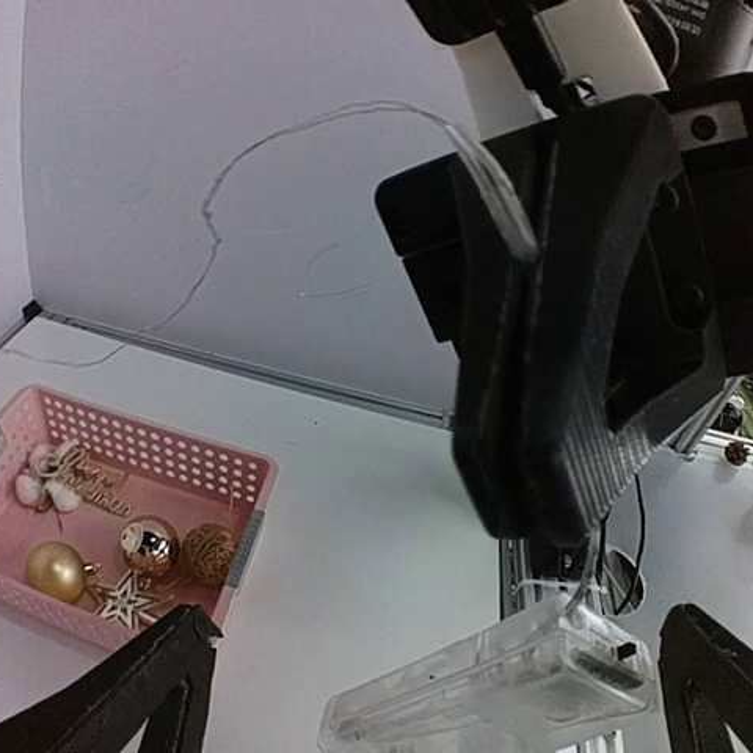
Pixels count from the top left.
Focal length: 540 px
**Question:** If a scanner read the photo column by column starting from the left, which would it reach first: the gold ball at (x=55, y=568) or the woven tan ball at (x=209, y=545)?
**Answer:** The gold ball

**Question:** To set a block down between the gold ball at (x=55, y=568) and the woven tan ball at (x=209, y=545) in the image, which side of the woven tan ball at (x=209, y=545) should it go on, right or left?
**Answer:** Left

